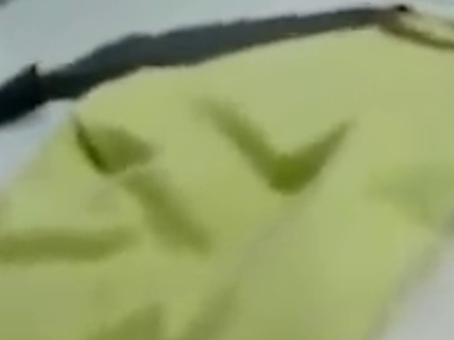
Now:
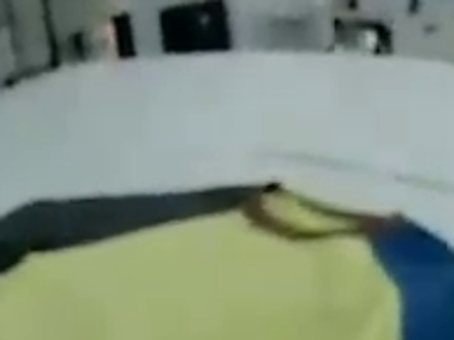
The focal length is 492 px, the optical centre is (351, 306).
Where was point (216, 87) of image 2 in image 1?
out of view
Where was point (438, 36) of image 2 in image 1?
out of view
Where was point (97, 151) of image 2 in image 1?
out of view
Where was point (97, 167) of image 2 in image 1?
[198, 3]
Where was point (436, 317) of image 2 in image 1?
out of view
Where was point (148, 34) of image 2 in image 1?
out of view
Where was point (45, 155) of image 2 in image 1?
[137, 1]
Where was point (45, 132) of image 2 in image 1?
out of view
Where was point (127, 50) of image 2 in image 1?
out of view
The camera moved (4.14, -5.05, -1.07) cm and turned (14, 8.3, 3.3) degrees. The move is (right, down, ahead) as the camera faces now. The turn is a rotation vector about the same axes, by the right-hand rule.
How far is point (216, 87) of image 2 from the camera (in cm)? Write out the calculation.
In image 1: out of view, so can't triangulate
Depth by eye ≈ 80.9 cm
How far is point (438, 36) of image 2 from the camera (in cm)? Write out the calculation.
In image 1: out of view, so can't triangulate
Depth by eye ≈ 205.9 cm
